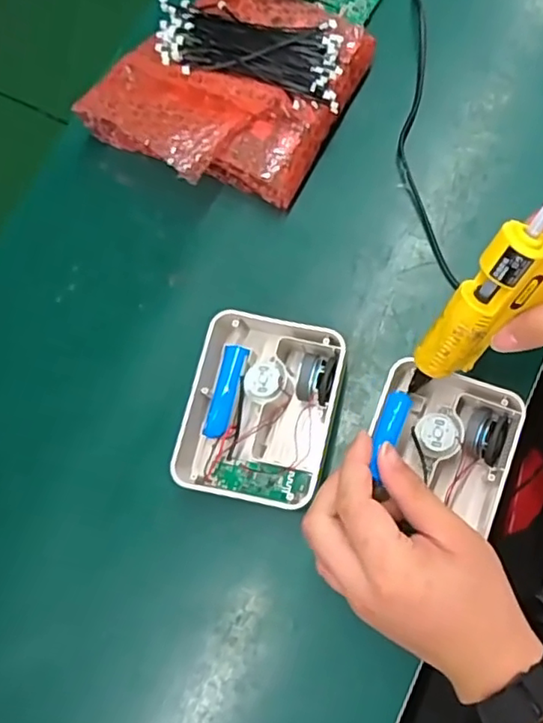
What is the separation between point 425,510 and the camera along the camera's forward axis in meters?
0.35

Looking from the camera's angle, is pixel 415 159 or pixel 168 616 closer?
pixel 168 616

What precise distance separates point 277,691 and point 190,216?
1.199ft

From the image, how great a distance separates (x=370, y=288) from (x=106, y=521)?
0.26 meters

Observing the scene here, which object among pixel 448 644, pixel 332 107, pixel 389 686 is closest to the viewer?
pixel 448 644

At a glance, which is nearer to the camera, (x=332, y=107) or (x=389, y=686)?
(x=389, y=686)

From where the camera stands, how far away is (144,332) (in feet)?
1.66

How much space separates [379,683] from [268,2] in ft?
1.75

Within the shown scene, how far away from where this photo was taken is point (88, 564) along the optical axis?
456mm

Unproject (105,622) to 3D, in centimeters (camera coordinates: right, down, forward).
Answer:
(-10.7, 17.9, 44.4)

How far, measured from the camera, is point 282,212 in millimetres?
501

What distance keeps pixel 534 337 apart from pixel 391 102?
0.27 meters

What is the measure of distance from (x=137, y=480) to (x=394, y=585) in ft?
0.75

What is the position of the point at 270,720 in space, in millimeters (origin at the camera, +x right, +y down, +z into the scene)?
(4, 246, 420)

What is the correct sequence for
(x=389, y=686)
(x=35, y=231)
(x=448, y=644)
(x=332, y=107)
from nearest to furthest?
(x=448, y=644) < (x=389, y=686) < (x=332, y=107) < (x=35, y=231)

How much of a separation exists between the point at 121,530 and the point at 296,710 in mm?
177

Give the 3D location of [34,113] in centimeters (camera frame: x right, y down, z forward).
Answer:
(-19.8, -21.8, 57.7)

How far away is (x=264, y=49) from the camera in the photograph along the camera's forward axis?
0.47 metres

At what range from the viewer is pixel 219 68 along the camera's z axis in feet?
1.56

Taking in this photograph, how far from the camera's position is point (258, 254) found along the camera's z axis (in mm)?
498

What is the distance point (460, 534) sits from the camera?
34.9 cm

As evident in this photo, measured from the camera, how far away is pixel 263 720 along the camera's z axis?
0.42 metres
